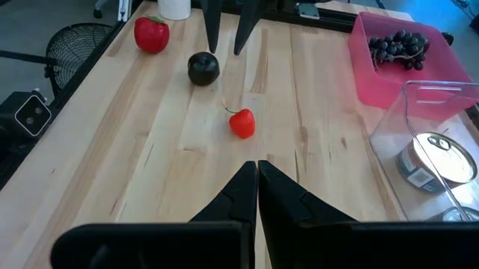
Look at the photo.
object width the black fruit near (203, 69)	5 cm
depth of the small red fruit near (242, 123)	36 cm
